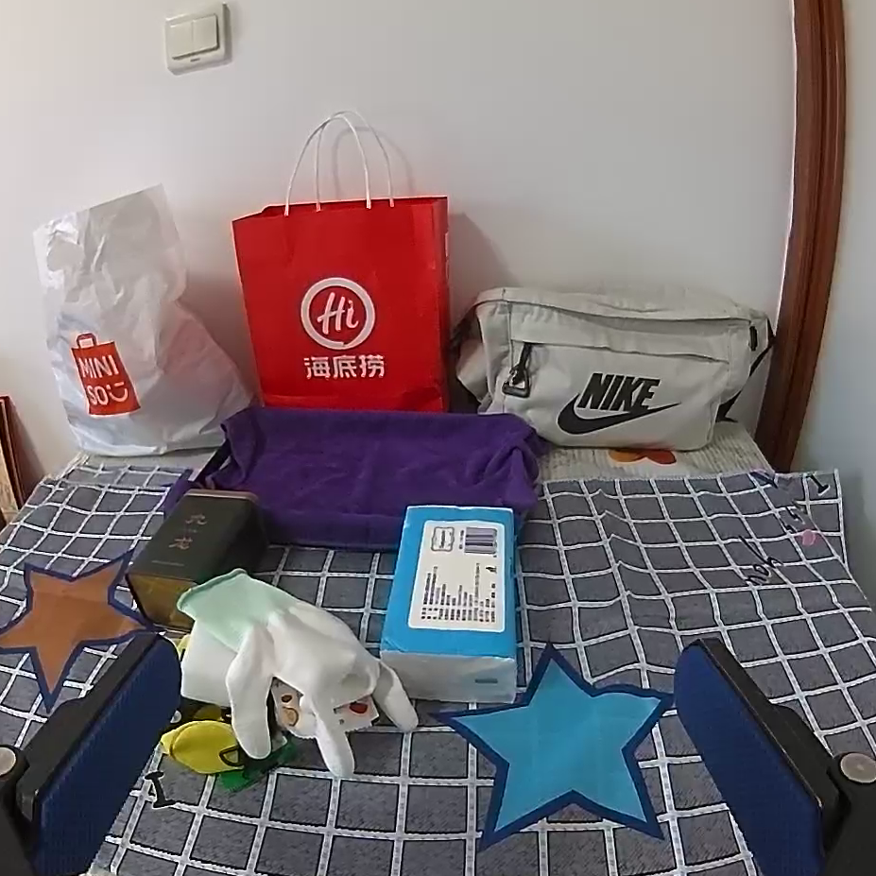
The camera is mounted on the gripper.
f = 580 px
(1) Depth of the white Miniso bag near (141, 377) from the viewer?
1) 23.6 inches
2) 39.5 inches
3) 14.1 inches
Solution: 1
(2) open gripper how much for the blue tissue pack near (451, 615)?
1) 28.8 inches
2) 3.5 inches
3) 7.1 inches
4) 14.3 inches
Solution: 2
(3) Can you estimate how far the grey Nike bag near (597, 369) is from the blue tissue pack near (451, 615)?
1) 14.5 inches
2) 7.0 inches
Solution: 1
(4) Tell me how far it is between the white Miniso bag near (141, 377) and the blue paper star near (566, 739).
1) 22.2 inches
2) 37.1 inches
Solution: 1
